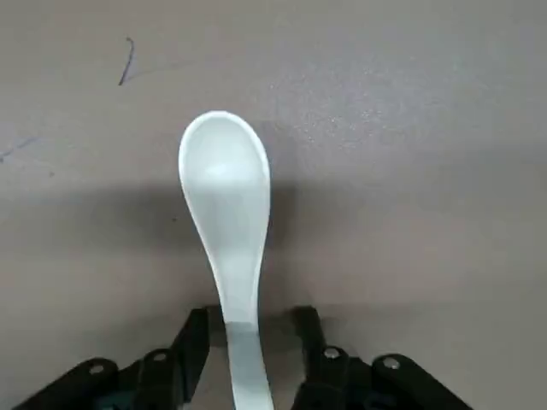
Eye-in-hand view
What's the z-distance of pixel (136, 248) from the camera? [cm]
15.0 cm
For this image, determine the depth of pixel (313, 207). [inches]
5.7 in
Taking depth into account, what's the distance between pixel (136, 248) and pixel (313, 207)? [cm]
8.2 cm
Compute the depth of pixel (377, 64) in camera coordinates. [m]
0.138 m
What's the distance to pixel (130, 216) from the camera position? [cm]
14.8 cm
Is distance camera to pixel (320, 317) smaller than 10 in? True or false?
True
